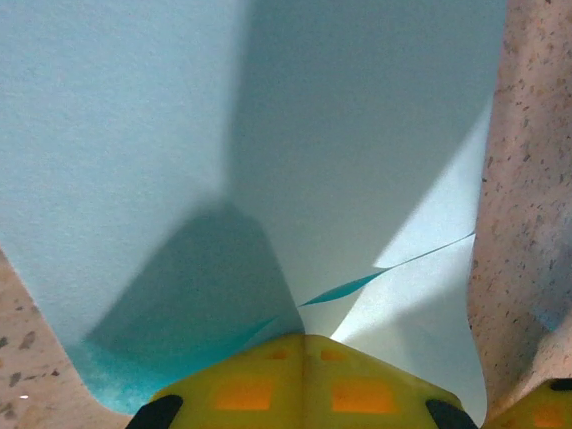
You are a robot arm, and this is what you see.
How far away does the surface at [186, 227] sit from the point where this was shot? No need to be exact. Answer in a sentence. The surface at [186, 227] lies at roughly 7 centimeters from the camera.
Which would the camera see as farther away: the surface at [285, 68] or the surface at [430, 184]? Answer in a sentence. In terms of distance to the camera, between the surface at [285, 68] and the surface at [430, 184] the larger belongs to the surface at [430, 184].
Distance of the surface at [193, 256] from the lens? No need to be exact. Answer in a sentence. The camera sees the surface at [193, 256] at a depth of 7 centimeters.
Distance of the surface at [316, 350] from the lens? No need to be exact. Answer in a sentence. The range from the camera to the surface at [316, 350] is 8 centimeters.
